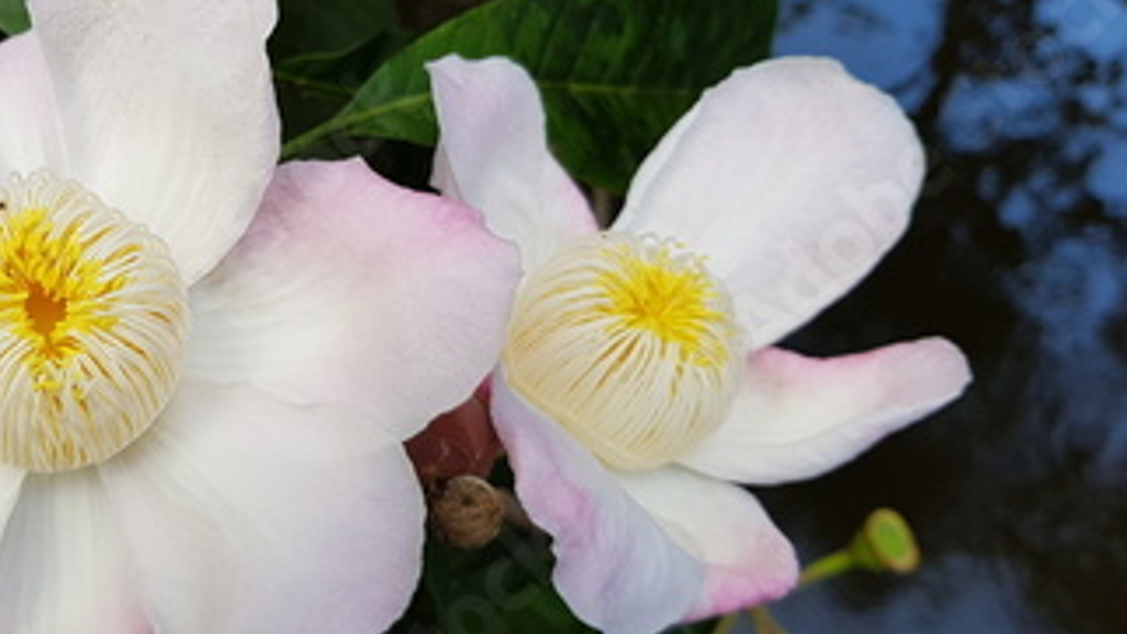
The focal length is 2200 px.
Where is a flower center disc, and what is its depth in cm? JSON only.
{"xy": [47, 324], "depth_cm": 29.7}
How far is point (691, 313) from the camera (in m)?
0.322
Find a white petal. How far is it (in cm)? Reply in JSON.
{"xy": [162, 50], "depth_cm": 30.3}
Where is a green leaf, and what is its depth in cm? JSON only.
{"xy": [589, 57], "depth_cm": 36.9}
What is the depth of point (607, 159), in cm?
37.3
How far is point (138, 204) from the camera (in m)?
0.312
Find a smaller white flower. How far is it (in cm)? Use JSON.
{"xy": [691, 324], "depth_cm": 32.2}
